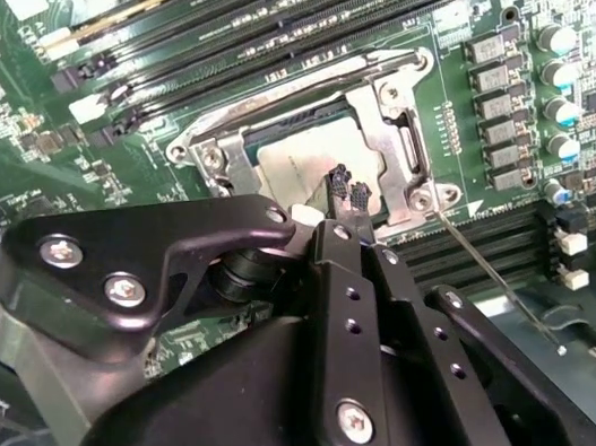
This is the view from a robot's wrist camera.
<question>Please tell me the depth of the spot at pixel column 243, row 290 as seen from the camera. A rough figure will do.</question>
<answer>11 cm</answer>
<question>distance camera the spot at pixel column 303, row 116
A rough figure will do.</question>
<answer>16 cm</answer>
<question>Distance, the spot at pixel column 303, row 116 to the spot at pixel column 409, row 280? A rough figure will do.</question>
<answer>7 cm</answer>
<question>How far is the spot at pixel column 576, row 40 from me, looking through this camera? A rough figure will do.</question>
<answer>15 cm</answer>
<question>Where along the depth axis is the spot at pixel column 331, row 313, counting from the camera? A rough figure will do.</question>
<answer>9 cm</answer>
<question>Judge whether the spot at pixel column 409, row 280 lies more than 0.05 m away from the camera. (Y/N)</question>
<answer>Y</answer>
